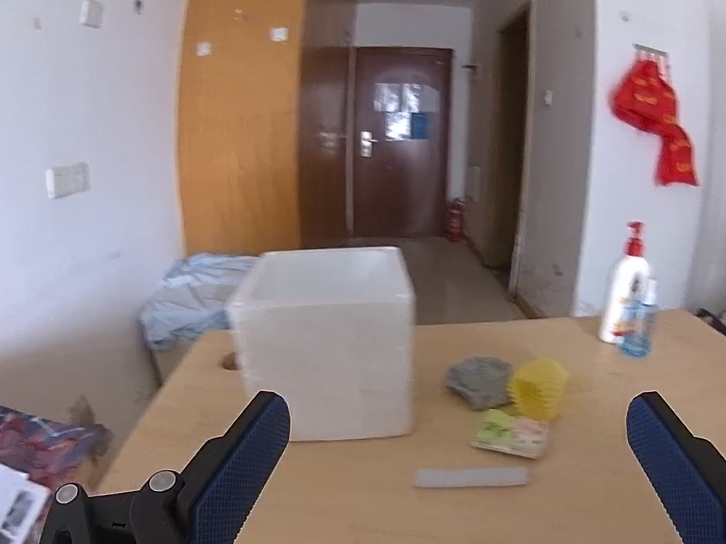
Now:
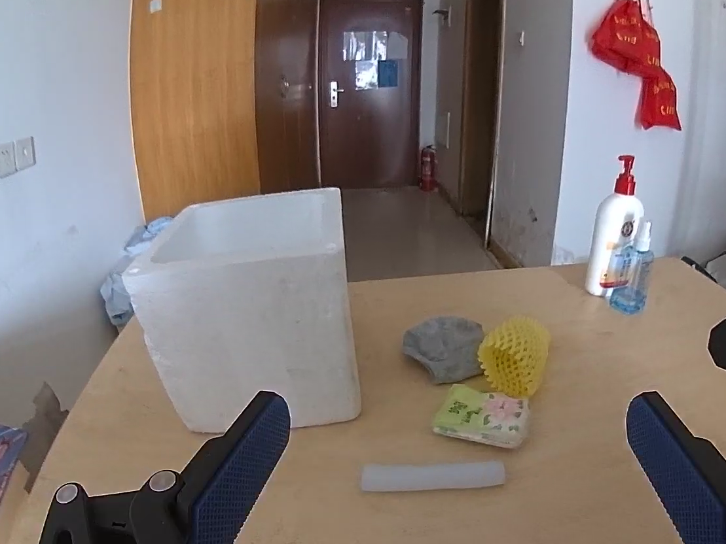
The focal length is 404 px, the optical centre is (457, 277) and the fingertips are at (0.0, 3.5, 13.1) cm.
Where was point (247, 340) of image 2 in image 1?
[330, 365]
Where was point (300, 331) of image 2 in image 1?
[374, 361]
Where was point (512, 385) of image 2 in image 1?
[536, 410]
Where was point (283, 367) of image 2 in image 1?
[356, 388]
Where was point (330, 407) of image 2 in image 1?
[388, 423]
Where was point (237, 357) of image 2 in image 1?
[320, 378]
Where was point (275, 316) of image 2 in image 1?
[356, 347]
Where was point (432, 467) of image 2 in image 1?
[470, 470]
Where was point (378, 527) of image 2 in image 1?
[427, 513]
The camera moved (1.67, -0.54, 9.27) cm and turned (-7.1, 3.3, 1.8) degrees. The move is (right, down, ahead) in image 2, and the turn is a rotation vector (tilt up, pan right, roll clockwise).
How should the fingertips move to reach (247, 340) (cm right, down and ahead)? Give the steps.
Same point in image 1: (330, 365)
Lens distortion: too large to triangulate
Depth by eye ≈ 26.2 cm
Right of the camera ≈ -15.2 cm
Down from the camera ≈ 4.6 cm
Offset = (right, down, depth) − fingertips = (-15.2, 4.6, 26.2) − (0.0, 3.5, 13.1) = (-15.2, 1.1, 13.1) cm
Between the fingers? no
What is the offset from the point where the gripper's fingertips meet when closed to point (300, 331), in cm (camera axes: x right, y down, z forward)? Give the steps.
Same point in image 1: (374, 361)
Lens distortion: too large to triangulate
Depth by eye ≈ 27.2 cm
Right of the camera ≈ -11.2 cm
Down from the camera ≈ 3.9 cm
Offset = (right, down, depth) − fingertips = (-11.2, 3.9, 27.2) − (0.0, 3.5, 13.1) = (-11.2, 0.4, 14.1) cm
Between the fingers? no
